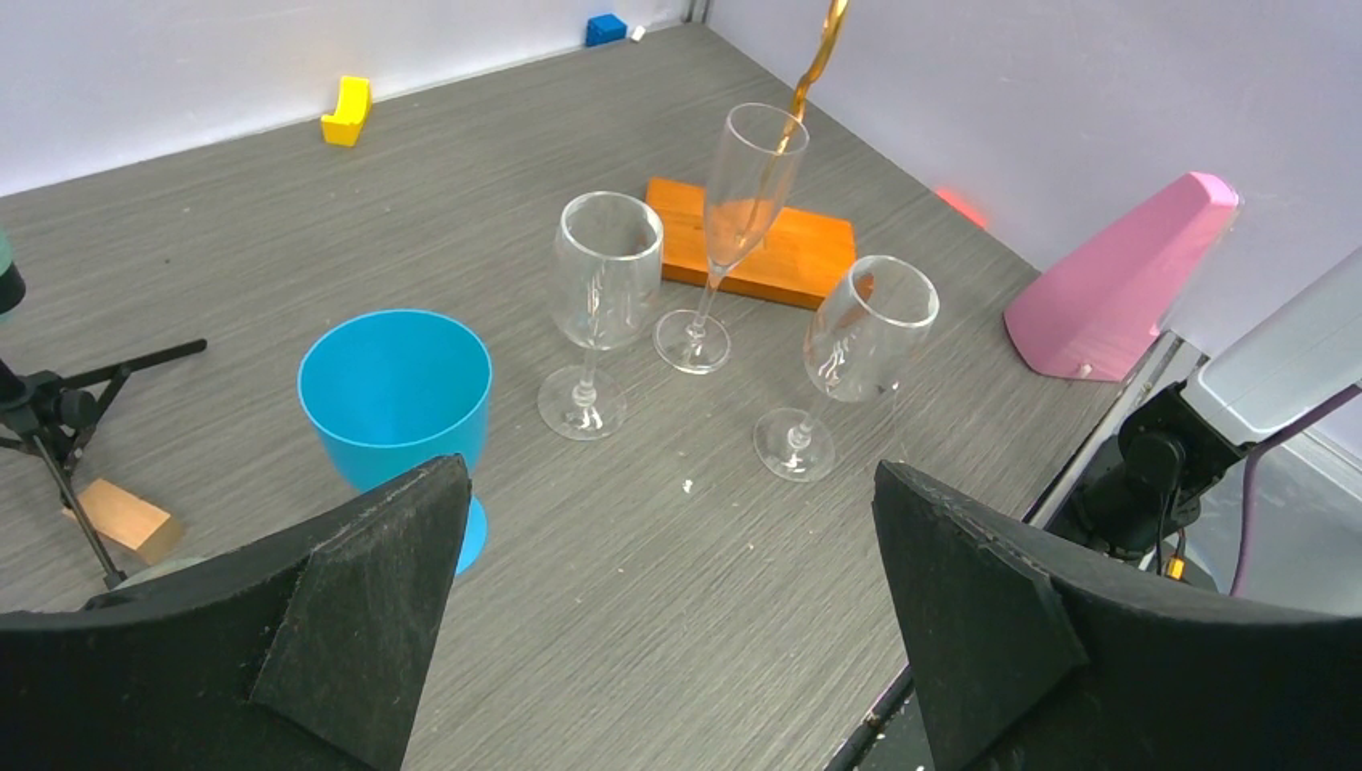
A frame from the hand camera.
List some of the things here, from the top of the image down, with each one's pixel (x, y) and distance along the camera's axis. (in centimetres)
blue block: [599, 29], 85.6 cm
yellow toy block: [342, 127], 63.9 cm
clear wine glass: [762, 148], 45.7 cm
wooden block: [803, 254], 66.5 cm
clear wine glass: [607, 254], 42.5 cm
clear wine glass: [860, 344], 41.9 cm
black tripod: [52, 416], 37.9 cm
wooden block: [116, 514], 39.1 cm

